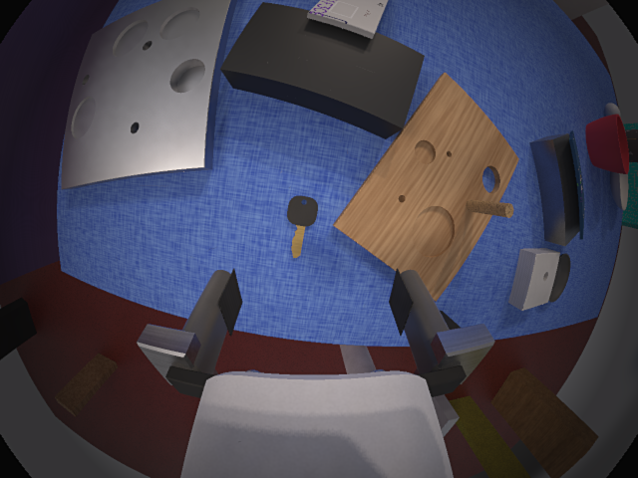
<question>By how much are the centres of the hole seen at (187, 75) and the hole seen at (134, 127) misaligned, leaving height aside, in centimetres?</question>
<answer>6.3 centimeters</answer>
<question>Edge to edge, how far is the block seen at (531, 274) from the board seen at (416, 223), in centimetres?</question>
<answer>7.9 centimeters</answer>
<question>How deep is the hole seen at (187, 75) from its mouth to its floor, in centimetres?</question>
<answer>1.3 centimeters</answer>
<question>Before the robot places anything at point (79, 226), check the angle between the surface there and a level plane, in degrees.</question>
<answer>0 deg</answer>
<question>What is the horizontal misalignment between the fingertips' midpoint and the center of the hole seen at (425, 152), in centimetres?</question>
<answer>12.8 centimeters</answer>
